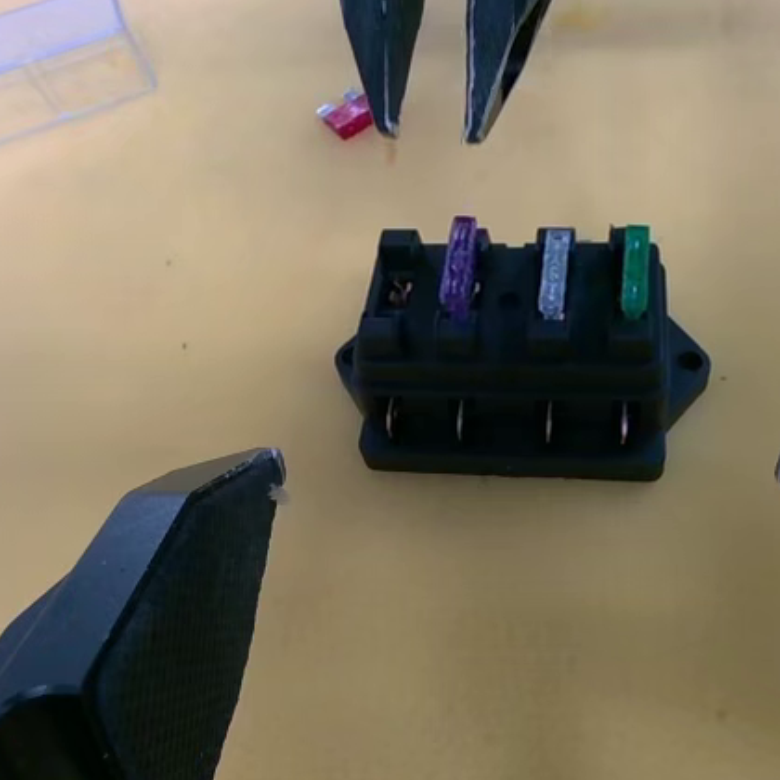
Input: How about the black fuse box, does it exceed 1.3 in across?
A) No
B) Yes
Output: B
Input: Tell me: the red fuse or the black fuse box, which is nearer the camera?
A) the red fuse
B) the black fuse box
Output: B
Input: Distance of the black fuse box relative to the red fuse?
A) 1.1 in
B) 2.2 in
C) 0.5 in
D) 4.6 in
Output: D
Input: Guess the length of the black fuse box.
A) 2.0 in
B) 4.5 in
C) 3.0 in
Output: C
